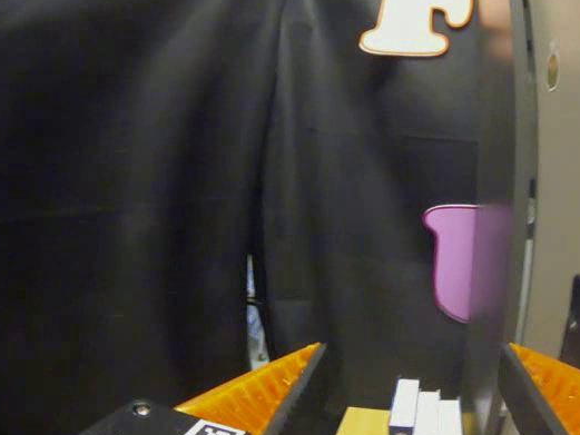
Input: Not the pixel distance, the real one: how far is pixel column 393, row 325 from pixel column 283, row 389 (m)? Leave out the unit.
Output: 0.654
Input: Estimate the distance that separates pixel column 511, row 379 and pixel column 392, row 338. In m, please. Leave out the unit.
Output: 0.656
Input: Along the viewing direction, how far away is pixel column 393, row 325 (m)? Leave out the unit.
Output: 0.704
